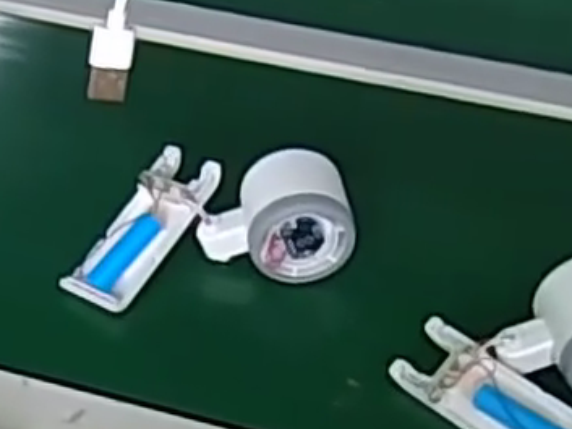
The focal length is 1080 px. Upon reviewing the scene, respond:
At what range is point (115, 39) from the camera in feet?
1.20

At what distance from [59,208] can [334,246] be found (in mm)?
217

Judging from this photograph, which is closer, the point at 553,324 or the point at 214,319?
the point at 553,324

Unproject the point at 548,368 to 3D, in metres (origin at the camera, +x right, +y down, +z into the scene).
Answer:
(0.133, 0.078, 0.545)

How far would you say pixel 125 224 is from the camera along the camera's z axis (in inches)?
24.02

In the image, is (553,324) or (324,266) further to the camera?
(324,266)

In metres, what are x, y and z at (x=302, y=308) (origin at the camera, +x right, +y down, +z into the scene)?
(0.009, 0.055, 0.628)

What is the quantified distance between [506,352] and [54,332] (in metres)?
0.30

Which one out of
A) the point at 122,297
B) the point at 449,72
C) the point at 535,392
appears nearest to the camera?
the point at 535,392

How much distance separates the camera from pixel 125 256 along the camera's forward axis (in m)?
0.60

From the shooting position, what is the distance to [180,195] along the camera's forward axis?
24.11 inches

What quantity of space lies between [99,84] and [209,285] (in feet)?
0.85

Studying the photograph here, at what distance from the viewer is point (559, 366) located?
21.19 inches

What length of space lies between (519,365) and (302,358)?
14.1 centimetres

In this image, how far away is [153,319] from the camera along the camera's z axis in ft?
2.03

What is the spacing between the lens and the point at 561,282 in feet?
1.80

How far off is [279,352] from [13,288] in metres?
0.19

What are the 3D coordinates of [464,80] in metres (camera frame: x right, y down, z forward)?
(0.123, -0.093, 0.746)

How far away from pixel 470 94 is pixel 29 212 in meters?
0.31

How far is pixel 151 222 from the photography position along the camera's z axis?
60.4 cm

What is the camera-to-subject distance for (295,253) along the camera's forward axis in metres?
0.60

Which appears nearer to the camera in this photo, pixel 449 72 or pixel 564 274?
pixel 564 274

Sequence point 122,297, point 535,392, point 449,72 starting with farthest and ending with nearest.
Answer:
1. point 449,72
2. point 122,297
3. point 535,392
